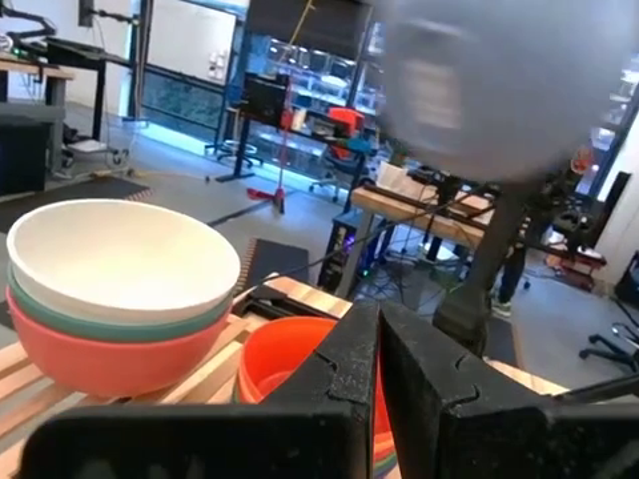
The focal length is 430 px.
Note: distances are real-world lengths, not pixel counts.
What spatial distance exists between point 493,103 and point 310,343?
0.219 meters

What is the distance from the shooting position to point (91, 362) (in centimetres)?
26.9

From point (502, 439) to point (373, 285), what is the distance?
9.217 ft

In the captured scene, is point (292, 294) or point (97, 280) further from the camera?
point (292, 294)

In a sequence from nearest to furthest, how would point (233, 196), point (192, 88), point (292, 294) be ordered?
point (292, 294) < point (233, 196) < point (192, 88)

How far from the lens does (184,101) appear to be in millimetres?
5092

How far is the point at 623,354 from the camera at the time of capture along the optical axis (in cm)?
314.2

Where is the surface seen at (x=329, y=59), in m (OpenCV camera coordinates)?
(0.112, -1.967, 4.701)

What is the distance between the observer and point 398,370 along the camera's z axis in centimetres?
8.1

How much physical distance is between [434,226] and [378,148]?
251.1 centimetres

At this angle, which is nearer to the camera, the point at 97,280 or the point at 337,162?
the point at 97,280

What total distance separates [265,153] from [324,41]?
4.484 feet

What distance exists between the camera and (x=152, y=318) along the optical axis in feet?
0.872

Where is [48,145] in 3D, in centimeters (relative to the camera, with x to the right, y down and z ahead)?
(-195.2, -67.7, 316.6)

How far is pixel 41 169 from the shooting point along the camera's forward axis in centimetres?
309.6

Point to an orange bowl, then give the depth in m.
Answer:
(277, 349), 0.305 m

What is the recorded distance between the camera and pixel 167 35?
194.60 inches

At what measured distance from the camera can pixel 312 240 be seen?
3.578m
